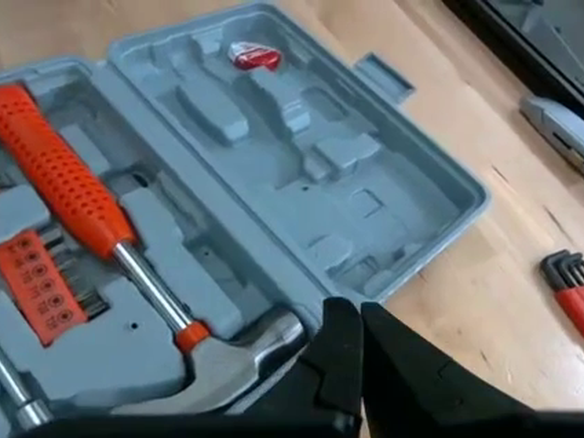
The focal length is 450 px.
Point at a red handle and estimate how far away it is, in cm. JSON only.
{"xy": [80, 200], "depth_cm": 19.2}
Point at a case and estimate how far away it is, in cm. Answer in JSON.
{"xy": [295, 199], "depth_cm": 23.6}
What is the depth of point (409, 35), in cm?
37.0
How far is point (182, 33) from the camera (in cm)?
26.9
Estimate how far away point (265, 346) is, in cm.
17.9
